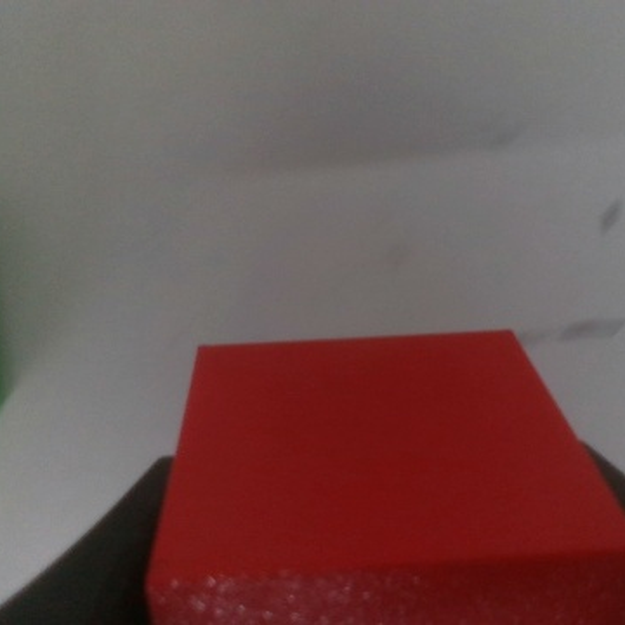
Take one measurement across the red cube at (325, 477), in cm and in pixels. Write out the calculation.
Actual span ≈ 5.3 cm
Endpoints: (171, 477), (601, 477)
Apparent span = 601 - 171 = 430 px
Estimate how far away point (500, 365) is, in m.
0.113
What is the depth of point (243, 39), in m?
0.165
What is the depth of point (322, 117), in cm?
17.3
